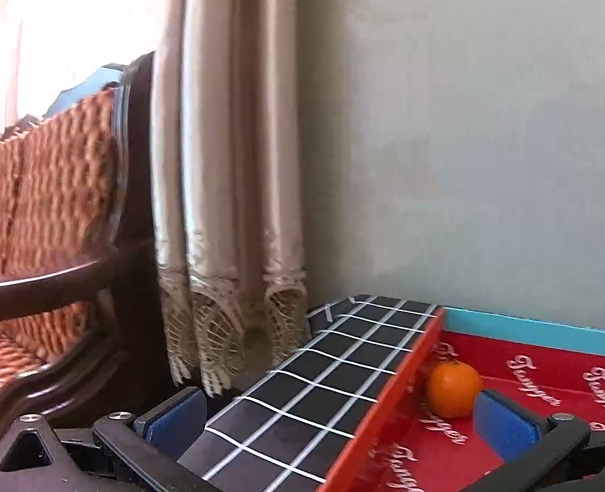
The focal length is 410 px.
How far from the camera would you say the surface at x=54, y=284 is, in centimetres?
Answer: 44.6 cm.
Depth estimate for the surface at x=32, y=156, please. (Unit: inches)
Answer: 31.4 in.
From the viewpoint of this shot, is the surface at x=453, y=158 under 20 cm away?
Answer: No.
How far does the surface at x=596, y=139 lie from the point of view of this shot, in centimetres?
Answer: 38.0 cm.
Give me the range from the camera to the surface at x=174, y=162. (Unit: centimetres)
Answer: 50.0 cm.
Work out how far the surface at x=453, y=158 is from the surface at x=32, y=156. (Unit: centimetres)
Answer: 89.4 cm.
